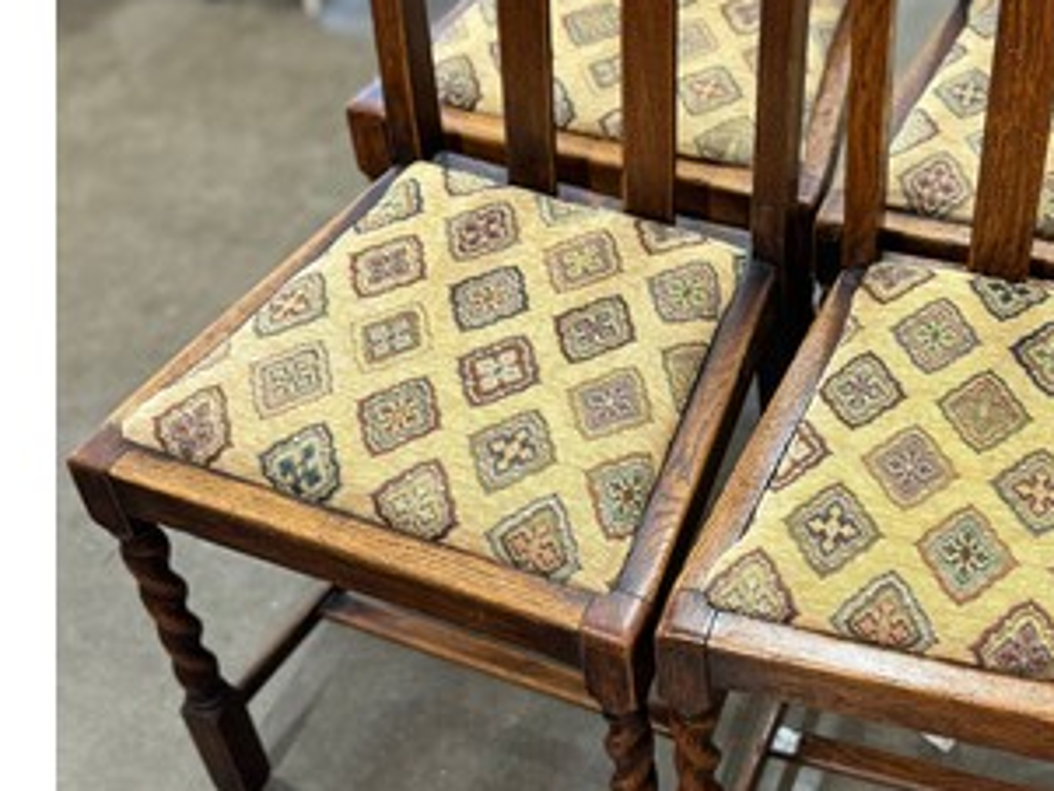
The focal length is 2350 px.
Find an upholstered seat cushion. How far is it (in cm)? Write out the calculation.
Position in the image: (467, 376)
Edges: (124, 425), (705, 341)
Size in pixels = sqrt((705 - 124)^2 + (425 - 341)^2) = 587 px
Real size ≈ 44.1 cm
Distance from the camera = focal length * real size / size in pixels = 2350 * 44.1 / 587 = 176.6 cm
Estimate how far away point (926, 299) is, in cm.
182.2
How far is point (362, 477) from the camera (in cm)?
170.4
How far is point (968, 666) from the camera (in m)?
1.597
